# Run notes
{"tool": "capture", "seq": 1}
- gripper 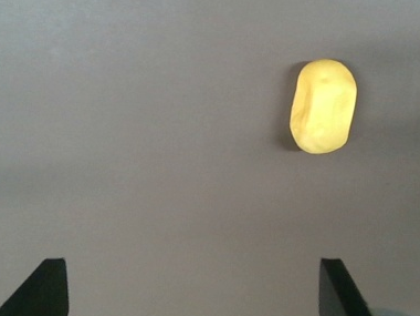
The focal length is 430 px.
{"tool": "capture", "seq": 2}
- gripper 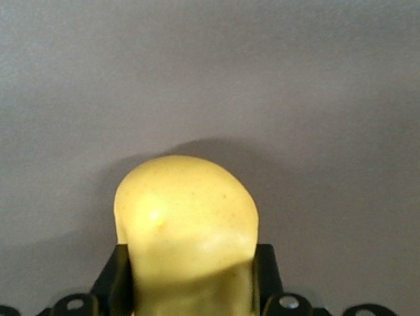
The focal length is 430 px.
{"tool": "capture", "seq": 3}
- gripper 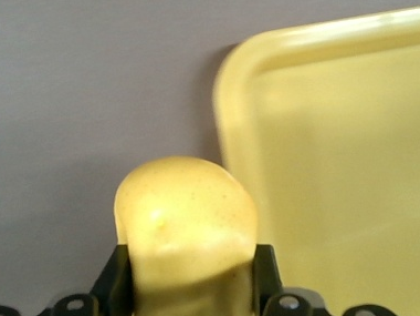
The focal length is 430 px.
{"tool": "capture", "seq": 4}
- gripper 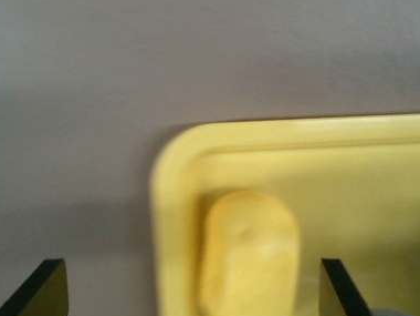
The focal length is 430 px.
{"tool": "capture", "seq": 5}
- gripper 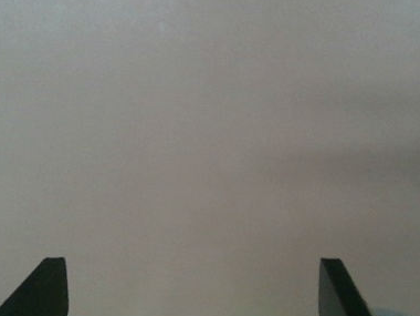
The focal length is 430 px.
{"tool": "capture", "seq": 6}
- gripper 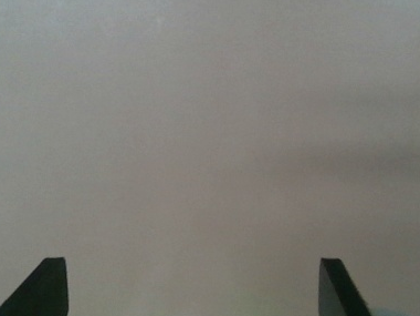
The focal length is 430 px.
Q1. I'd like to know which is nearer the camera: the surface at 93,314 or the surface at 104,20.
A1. Pretty sure it's the surface at 104,20.

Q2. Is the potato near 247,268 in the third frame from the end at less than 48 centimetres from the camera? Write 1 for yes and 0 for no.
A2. 1

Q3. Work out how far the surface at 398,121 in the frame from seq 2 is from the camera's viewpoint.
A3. It's roughly 18.4 centimetres from the lens.

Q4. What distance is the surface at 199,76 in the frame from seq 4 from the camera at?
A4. About 26.6 centimetres.

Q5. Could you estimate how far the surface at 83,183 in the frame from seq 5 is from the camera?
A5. It's 66.1 centimetres away.

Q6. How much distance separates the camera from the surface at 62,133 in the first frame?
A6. 46.7 centimetres, roughly.

